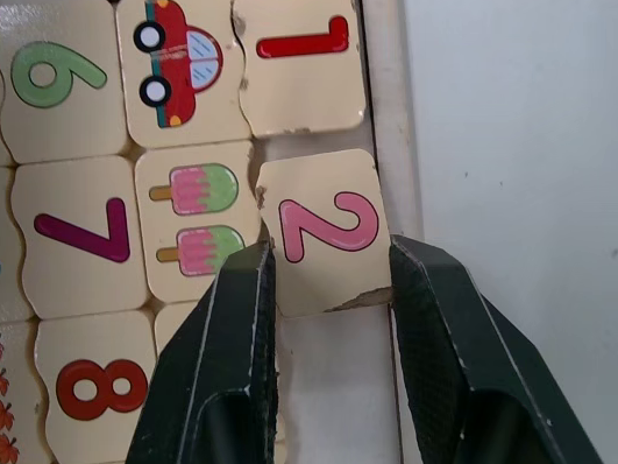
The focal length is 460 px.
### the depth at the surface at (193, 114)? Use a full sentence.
The depth of the surface at (193, 114) is 10.4 cm.

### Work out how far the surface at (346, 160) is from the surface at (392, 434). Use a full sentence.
The distance of the surface at (346, 160) from the surface at (392, 434) is about 6.9 cm.

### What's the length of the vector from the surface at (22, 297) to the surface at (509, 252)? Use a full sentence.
Going straight from the surface at (22, 297) to the surface at (509, 252) covers 11.9 cm.

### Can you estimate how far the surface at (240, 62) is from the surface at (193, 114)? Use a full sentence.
The 3D distance between the surface at (193, 114) and the surface at (240, 62) comes to 1.6 cm.

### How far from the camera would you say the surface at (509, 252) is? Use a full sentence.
Seen from the camera, the surface at (509, 252) lies at a depth of 11.8 cm.

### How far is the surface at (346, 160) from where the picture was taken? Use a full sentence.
In camera coordinates, the surface at (346, 160) has a depth of 10.3 cm.

